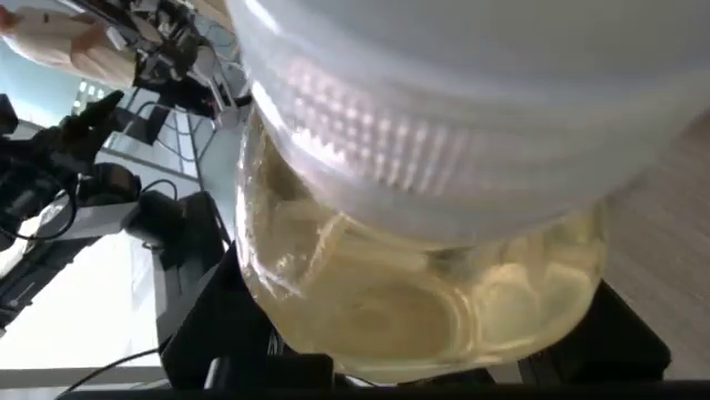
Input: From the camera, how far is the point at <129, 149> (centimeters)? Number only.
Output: 274.9
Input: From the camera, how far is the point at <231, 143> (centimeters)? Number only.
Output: 256.4
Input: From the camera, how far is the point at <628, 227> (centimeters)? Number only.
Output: 30.2
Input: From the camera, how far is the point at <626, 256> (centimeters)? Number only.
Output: 29.7
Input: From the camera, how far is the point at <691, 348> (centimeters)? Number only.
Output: 25.4
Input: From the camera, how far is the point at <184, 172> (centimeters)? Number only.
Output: 285.8
